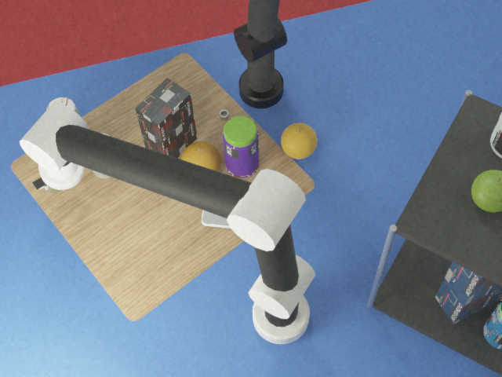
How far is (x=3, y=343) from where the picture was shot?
1500mm

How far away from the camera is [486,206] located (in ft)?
3.948

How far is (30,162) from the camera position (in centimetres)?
168.4

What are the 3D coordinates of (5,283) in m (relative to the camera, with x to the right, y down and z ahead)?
(-0.469, 0.180, 1.557)

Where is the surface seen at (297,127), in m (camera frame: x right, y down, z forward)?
(0.093, -0.122, 1.632)

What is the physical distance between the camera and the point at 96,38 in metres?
2.778

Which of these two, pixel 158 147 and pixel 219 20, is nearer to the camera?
pixel 158 147

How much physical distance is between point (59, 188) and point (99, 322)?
0.259 metres

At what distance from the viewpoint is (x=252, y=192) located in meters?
1.139

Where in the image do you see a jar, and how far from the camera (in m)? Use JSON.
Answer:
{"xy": [241, 146], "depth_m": 1.547}

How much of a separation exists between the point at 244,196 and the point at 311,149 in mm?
510

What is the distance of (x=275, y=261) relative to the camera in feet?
4.046

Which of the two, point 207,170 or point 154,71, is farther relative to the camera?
point 154,71

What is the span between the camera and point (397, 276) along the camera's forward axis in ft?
5.026

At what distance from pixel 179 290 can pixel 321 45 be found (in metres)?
0.649

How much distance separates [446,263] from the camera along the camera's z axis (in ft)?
5.059

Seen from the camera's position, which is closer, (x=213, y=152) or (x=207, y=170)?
(x=207, y=170)

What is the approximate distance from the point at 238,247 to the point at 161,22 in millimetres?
1431
